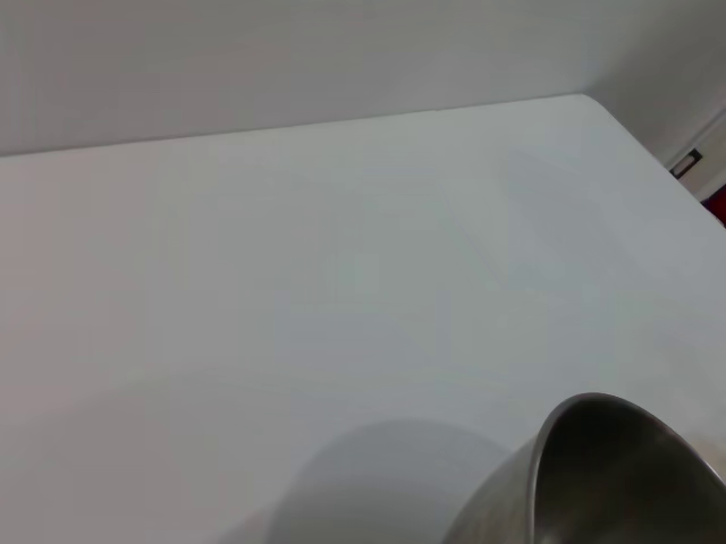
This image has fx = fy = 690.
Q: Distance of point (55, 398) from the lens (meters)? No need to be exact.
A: 0.28 meters.
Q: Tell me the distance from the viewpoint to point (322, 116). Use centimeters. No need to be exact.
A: 49 centimeters.
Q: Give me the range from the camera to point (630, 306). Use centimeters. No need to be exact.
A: 53 centimeters.
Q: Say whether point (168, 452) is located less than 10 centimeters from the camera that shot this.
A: No.
